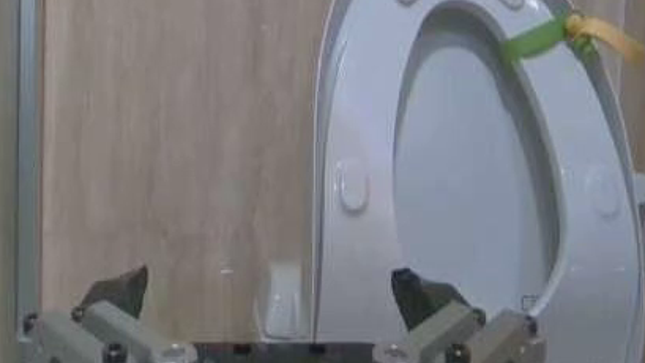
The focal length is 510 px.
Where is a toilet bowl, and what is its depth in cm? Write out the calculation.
Position in the image: (472, 168)
Edges: (313, 193), (636, 206)
Size in pixels = √((636 - 313)² + (206 - 193)²) = 323 px
Physical size ≈ 38.3 cm
Distance = focal length × physical size / size in pixels = 510 × 38.3 / 323 = 60.5 cm
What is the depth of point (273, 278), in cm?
80.6
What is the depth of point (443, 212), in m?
0.639
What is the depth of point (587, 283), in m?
0.572
